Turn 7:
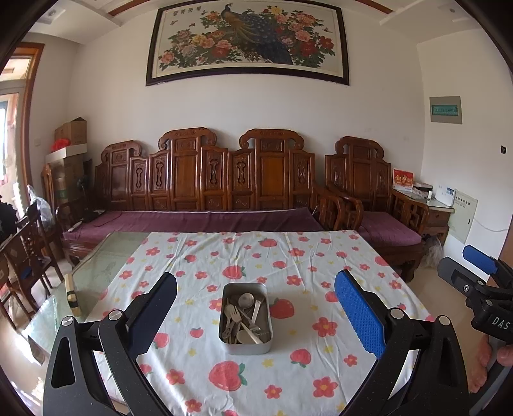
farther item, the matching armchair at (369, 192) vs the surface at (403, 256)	the matching armchair at (369, 192)
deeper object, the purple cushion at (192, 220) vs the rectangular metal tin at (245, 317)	the purple cushion
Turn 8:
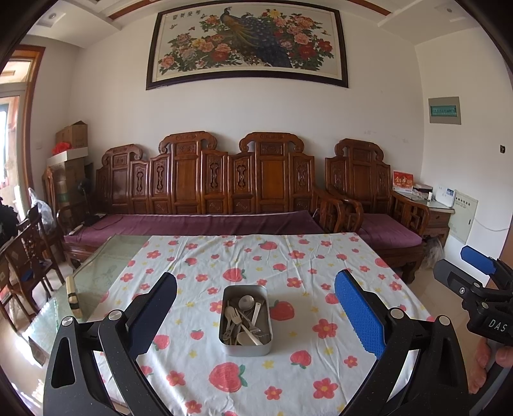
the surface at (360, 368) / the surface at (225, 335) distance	0.34 m
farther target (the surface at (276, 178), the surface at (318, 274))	the surface at (276, 178)
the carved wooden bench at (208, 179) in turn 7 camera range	1.52 m
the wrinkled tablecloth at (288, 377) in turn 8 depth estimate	0.32 m
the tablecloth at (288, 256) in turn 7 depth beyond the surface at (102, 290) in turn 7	0.26 m
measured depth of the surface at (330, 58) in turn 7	1.21 m
